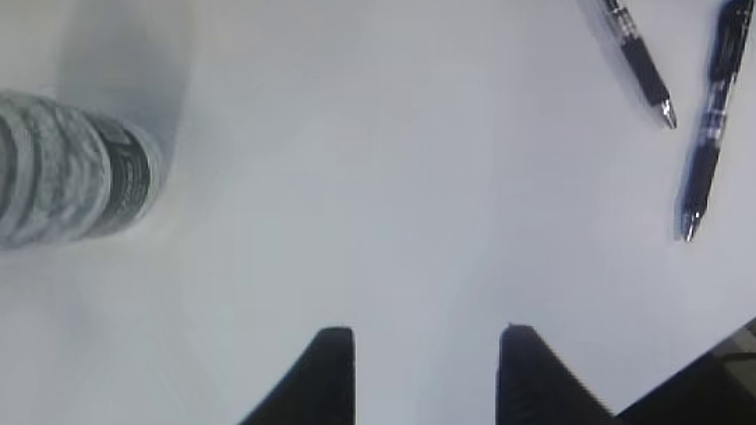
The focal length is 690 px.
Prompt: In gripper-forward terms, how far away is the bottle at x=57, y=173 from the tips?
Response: Roughly 0.124 meters.

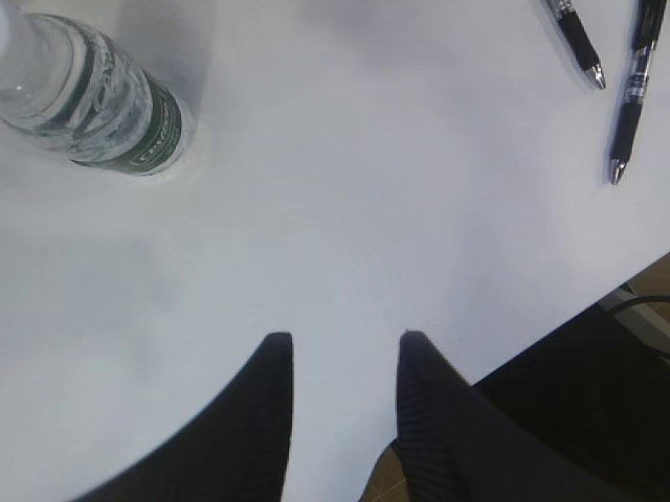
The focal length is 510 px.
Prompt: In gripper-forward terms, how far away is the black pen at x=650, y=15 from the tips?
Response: Roughly 0.271 meters.

